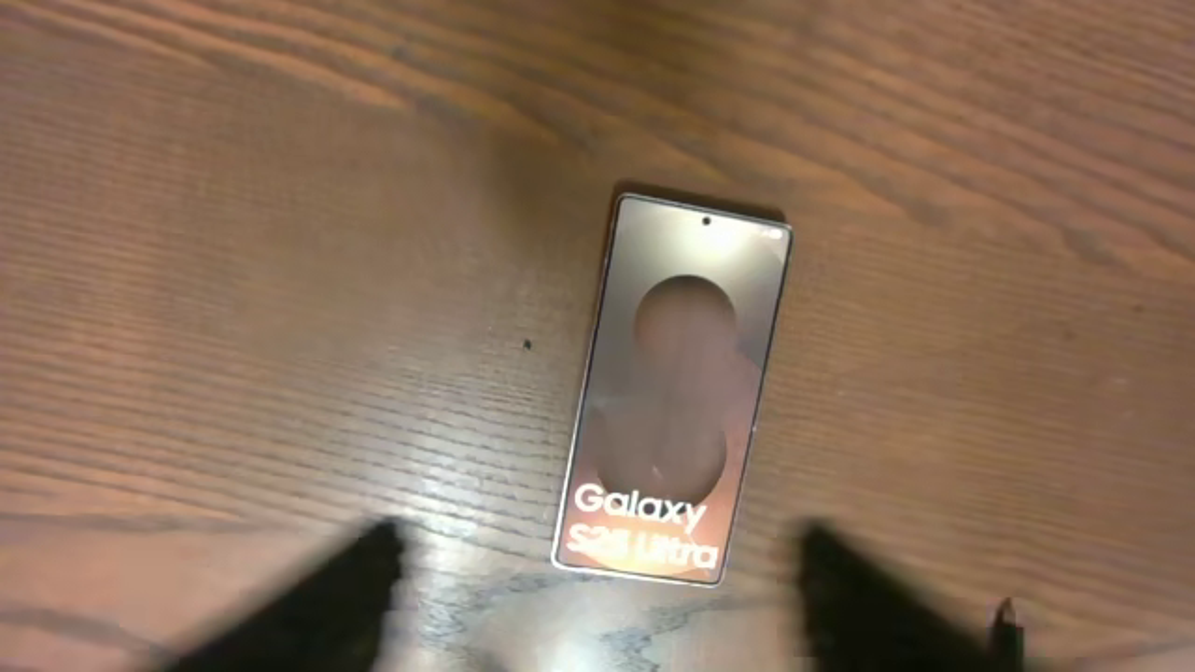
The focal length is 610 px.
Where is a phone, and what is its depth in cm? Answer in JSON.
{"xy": [695, 258], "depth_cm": 25.4}
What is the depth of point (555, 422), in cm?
26.4
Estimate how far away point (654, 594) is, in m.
0.278
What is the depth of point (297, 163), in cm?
24.2
